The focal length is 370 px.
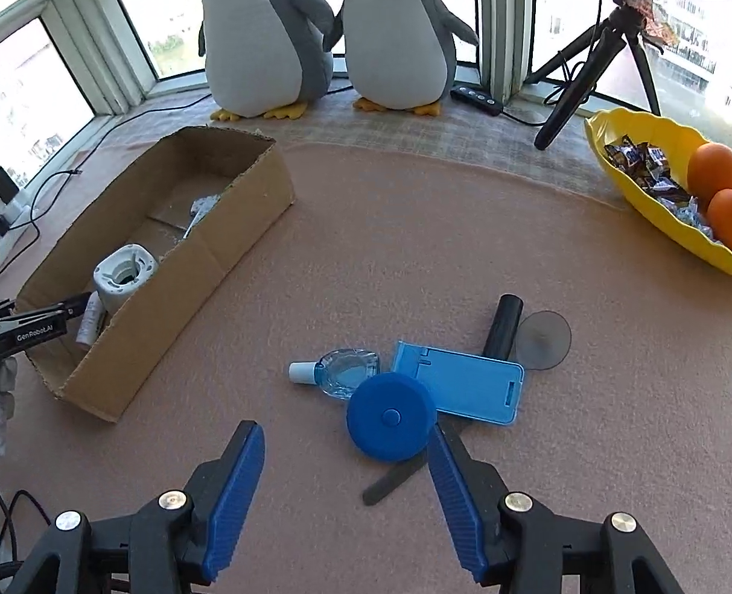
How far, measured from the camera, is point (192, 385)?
23.8 centimetres

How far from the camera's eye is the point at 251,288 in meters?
0.28

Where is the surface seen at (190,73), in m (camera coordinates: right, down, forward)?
(-0.332, -0.451, 0.581)

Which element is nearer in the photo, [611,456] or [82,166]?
[611,456]

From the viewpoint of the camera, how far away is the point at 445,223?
29.0cm

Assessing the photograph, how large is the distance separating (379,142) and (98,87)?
0.65 meters

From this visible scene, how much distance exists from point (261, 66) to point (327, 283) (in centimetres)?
30.7

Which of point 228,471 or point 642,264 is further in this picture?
point 642,264

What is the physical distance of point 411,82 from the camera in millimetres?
357

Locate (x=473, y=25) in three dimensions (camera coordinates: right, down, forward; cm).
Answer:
(13.8, -34.4, 36.4)

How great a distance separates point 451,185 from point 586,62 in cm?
20.0

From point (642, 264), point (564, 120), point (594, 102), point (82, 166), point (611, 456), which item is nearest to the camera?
point (611, 456)

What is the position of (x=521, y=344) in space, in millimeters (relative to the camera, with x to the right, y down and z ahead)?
(99, 28, 222)

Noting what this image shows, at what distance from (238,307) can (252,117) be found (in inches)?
12.33

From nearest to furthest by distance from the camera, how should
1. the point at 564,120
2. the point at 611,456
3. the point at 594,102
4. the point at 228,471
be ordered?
1. the point at 228,471
2. the point at 611,456
3. the point at 564,120
4. the point at 594,102

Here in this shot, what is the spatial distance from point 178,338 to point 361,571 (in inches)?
8.28

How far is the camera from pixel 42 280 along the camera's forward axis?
0.26m

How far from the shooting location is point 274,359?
0.794 feet

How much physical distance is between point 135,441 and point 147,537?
21.1 cm

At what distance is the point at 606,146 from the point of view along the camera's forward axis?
27.4 centimetres

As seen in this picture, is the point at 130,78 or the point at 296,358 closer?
the point at 296,358

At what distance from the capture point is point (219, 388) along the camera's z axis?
23.4 cm

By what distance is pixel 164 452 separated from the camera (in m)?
0.21
